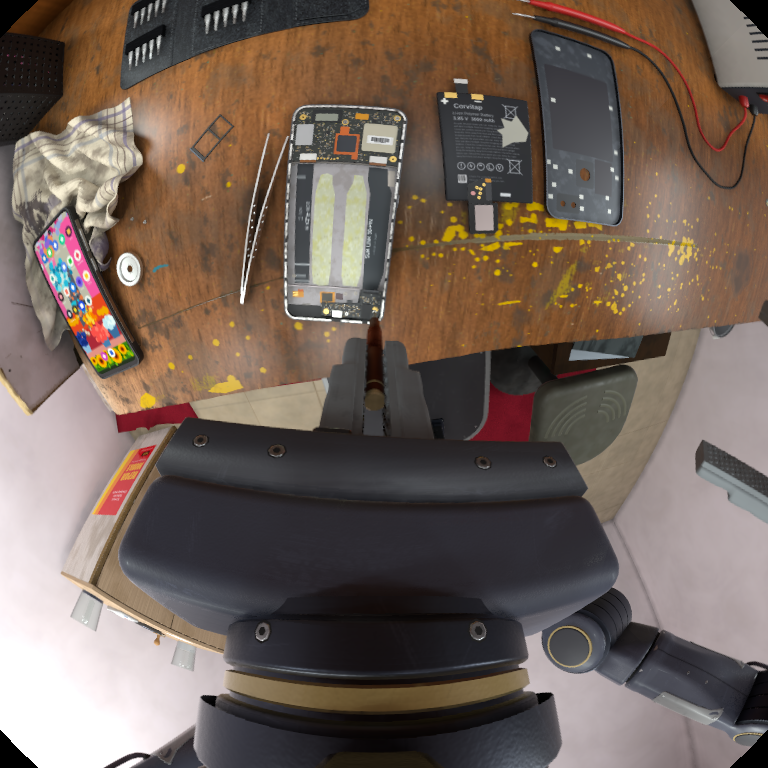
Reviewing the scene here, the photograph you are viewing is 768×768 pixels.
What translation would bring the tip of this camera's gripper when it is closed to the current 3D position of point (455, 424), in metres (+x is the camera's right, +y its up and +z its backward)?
(0.231, -0.143, -0.799)

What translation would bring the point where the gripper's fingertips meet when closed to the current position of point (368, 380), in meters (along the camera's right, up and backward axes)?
(-0.002, -0.013, 0.028)

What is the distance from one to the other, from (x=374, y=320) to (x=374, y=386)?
76 millimetres

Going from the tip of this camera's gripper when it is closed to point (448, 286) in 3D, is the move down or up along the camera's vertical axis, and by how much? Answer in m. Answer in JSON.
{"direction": "up", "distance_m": 0.056}

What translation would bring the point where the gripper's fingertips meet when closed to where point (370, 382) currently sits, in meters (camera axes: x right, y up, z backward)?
(-0.001, -0.014, 0.030)

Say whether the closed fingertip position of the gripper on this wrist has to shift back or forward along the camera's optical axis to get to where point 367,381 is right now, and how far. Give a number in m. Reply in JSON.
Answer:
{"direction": "back", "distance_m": 0.028}

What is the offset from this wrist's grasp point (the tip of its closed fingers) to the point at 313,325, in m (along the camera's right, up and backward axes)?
(-0.048, 0.029, -0.065)

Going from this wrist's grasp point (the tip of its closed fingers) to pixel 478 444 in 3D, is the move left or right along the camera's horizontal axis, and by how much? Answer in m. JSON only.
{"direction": "right", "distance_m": 0.030}

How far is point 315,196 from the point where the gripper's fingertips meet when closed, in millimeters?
115

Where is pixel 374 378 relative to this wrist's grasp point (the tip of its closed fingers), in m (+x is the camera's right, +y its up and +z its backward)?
(0.001, -0.012, 0.028)

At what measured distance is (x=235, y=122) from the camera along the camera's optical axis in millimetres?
140

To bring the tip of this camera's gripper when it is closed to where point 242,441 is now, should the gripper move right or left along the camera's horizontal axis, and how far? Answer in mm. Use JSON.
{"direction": "left", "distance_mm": 30}

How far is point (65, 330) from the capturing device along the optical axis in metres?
0.206

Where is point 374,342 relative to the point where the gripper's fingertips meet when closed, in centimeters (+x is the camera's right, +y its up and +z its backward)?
(0.0, 0.7, -0.2)

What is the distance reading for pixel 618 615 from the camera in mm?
243

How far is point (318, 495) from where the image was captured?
6.3 centimetres

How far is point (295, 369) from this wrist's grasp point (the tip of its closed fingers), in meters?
0.109

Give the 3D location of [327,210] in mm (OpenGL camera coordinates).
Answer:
(-37, 114, -180)
